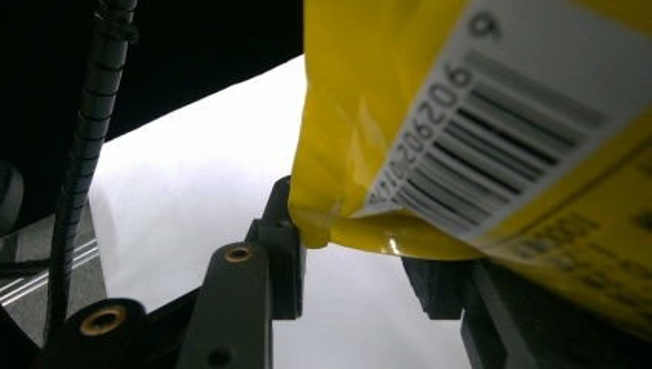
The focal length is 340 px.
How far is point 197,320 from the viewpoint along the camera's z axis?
0.055 meters

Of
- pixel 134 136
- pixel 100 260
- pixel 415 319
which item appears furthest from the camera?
pixel 134 136

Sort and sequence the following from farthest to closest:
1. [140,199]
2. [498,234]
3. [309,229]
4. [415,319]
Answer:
[140,199] > [415,319] > [309,229] > [498,234]

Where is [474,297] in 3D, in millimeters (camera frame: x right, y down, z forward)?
(33, 25, 74)

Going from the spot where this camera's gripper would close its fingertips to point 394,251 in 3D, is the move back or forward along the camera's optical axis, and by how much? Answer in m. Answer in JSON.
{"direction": "back", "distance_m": 0.040}

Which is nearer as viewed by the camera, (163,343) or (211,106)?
(163,343)

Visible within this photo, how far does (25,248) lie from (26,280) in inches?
5.05

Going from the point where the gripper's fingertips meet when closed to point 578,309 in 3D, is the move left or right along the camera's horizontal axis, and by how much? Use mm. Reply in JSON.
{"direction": "right", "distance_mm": 35}

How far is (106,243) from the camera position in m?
0.266

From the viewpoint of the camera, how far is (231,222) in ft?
0.859

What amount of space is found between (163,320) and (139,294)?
20.4 centimetres

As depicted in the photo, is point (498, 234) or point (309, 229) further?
point (309, 229)

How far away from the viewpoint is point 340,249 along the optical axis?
23.1cm

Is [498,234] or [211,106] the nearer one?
[498,234]

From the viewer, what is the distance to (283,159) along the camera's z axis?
29.9 cm

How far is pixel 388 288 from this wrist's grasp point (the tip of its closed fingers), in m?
0.116

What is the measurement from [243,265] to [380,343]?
149 mm

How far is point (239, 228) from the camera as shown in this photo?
0.257 metres

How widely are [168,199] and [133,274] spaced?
70mm

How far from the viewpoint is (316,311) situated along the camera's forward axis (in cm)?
20.6

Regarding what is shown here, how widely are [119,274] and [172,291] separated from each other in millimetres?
51

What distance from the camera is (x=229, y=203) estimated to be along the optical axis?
275 mm

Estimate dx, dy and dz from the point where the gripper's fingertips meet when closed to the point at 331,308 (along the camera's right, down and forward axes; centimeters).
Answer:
(-0.5, 7.0, 9.3)

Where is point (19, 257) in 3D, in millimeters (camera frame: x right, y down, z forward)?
(-999, 240, 1084)

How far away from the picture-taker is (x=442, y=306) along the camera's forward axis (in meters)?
0.082

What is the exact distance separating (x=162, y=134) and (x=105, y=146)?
63mm

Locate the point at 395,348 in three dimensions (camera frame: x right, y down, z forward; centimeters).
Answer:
(3.9, 9.1, 18.5)
